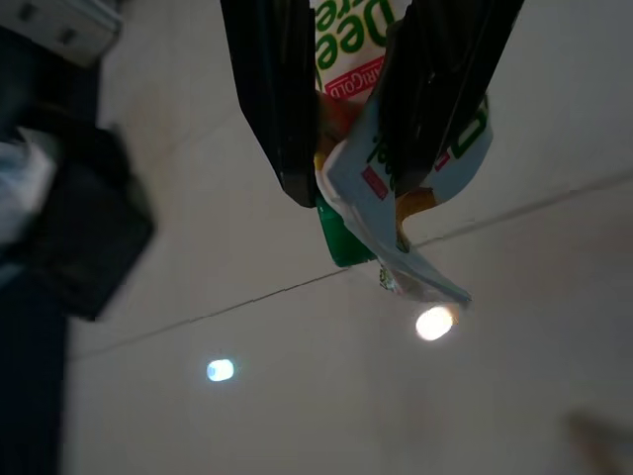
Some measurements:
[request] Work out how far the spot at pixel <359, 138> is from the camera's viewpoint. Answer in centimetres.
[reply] 8.0
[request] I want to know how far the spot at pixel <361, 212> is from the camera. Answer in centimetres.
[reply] 8.0
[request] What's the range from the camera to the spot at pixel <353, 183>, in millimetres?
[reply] 78
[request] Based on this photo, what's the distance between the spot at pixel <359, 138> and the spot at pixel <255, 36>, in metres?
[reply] 0.028
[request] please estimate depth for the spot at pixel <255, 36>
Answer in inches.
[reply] 2.5
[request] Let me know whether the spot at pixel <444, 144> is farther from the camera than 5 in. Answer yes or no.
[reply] no
